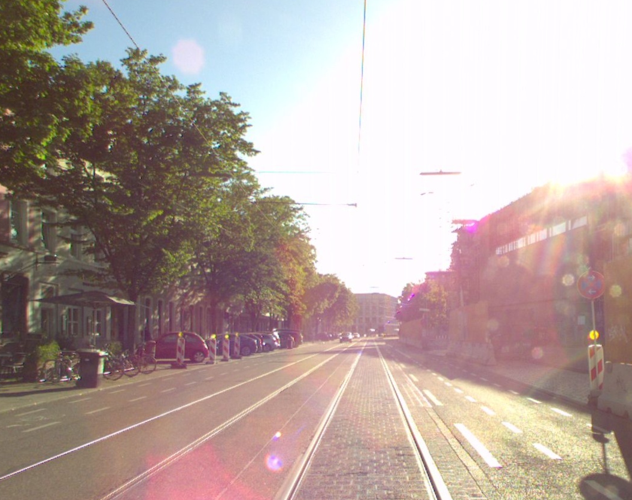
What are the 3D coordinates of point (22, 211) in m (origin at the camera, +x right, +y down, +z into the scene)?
(-11.92, -1.35, 25.88)

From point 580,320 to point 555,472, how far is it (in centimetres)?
4743

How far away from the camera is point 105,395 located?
49.3 feet

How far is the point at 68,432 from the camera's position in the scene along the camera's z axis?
9.19 m

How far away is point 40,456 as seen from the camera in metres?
7.12

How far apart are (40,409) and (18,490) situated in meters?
7.51

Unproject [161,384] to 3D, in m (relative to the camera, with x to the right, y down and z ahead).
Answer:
(-4.52, 4.05, 17.53)

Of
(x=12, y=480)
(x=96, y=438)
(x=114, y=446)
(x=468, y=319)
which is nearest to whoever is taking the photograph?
(x=12, y=480)

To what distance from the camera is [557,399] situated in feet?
42.3

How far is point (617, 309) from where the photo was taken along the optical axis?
1087 cm

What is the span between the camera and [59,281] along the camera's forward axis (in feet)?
92.1

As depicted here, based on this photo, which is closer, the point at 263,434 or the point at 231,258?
the point at 263,434

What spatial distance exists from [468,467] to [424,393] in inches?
316

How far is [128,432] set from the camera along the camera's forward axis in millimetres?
8780

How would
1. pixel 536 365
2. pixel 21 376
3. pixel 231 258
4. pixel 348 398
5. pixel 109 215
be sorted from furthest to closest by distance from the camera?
pixel 231 258, pixel 536 365, pixel 109 215, pixel 21 376, pixel 348 398

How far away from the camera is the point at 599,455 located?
6.74 metres

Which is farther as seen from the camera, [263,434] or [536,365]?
[536,365]

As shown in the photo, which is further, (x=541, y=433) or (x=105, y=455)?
(x=541, y=433)

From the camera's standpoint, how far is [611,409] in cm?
1073

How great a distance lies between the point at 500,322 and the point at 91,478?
2610 centimetres

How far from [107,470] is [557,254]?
6587 cm

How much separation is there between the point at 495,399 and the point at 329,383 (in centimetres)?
546

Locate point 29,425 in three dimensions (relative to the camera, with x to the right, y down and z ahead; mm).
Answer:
(-4821, 3004, 10141)
